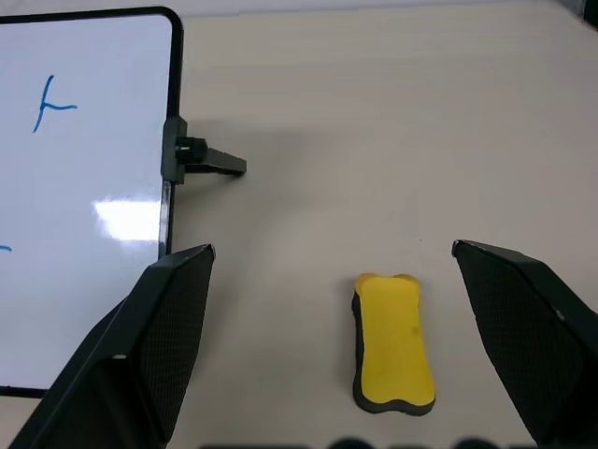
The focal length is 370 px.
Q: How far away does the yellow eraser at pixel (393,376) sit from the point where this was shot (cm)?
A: 18.3 cm from the camera.
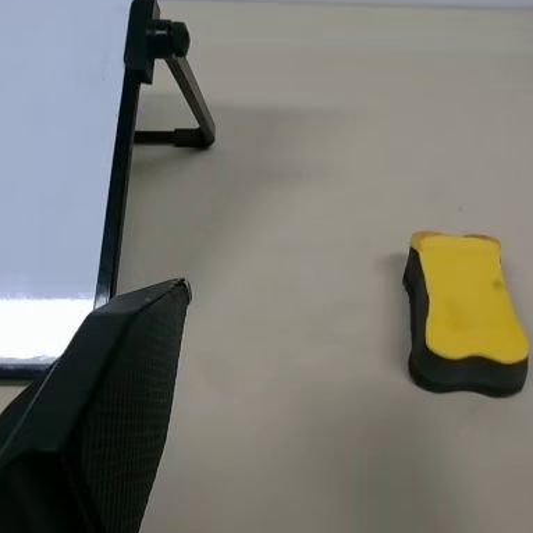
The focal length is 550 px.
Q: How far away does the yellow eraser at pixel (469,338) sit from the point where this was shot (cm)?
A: 18.7 cm from the camera.
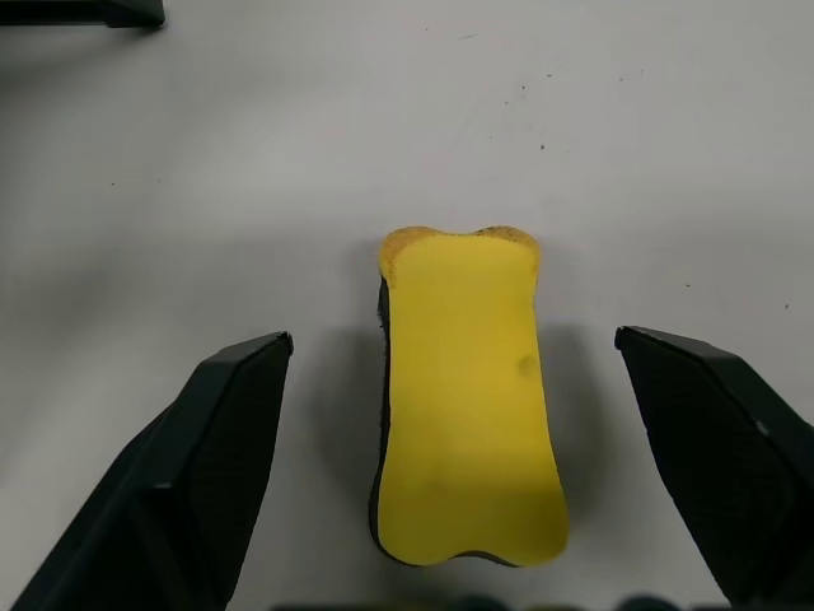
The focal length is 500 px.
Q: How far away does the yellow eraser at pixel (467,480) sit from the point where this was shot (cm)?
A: 9.1 cm from the camera.
